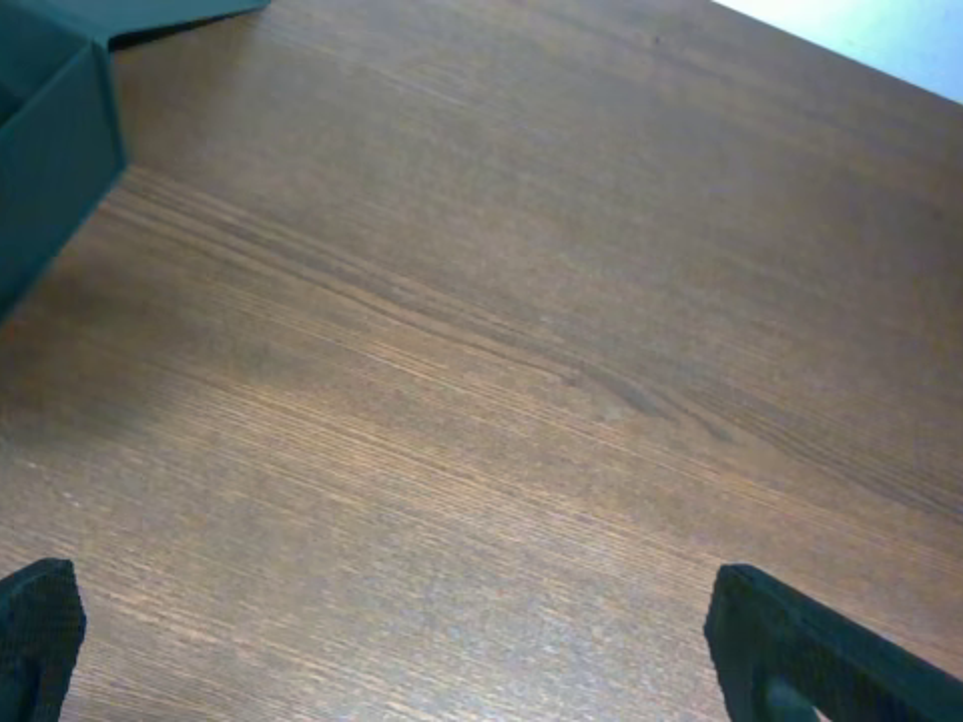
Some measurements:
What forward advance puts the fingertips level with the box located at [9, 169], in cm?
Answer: 20.2
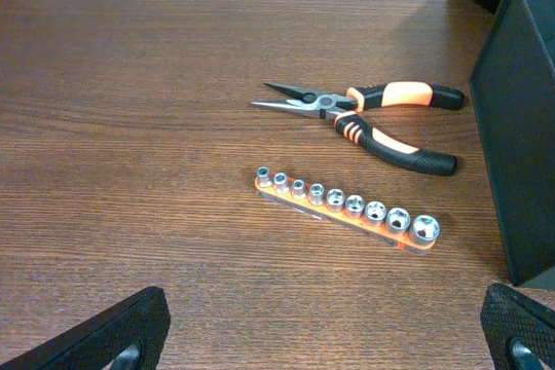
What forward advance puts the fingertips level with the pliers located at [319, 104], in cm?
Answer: 19.2
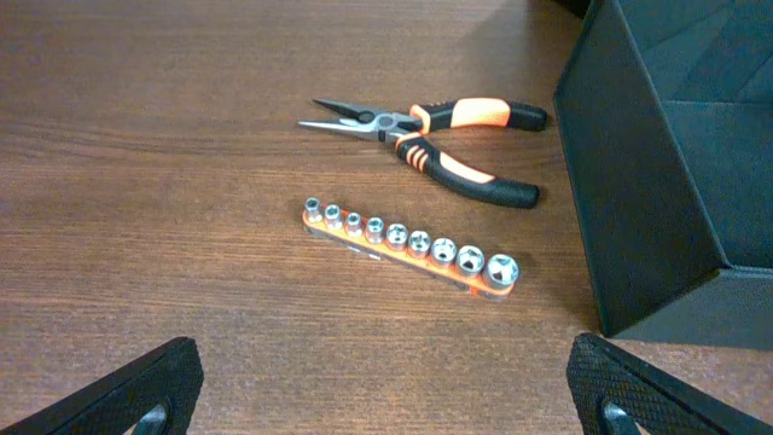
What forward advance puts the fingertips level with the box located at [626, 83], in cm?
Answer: 12.9
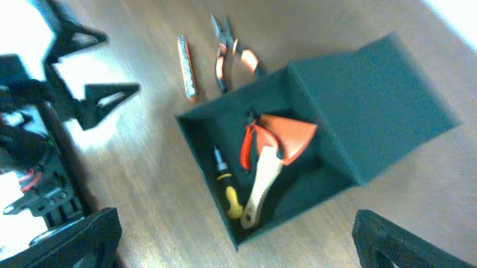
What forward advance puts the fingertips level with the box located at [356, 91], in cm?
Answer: 32.7
